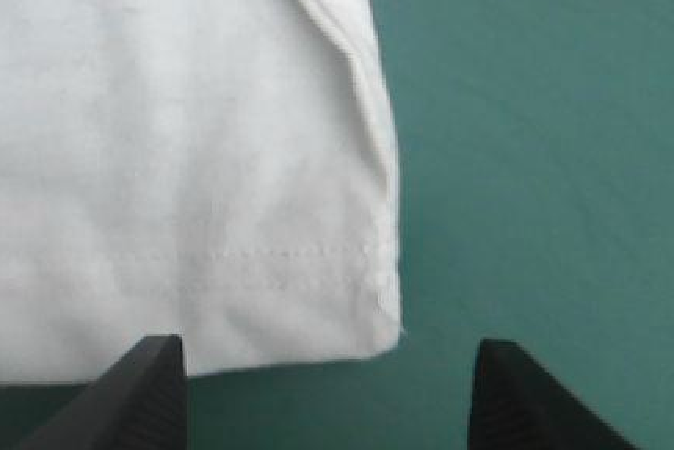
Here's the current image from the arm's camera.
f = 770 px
Where do I need to move, side to side and up and down, to be pointing at the T-shirt at (58,116)?
[A] left: 0.048 m / down: 0.037 m [B] right: 0.048 m / down: 0.037 m [C] right: 0.048 m / up: 0.037 m [D] left: 0.048 m / up: 0.037 m
=> [D]
How far ahead of the fingertips is the T-shirt at (58,116), measured along the gripper's pointing direction?
=> 0.030 m
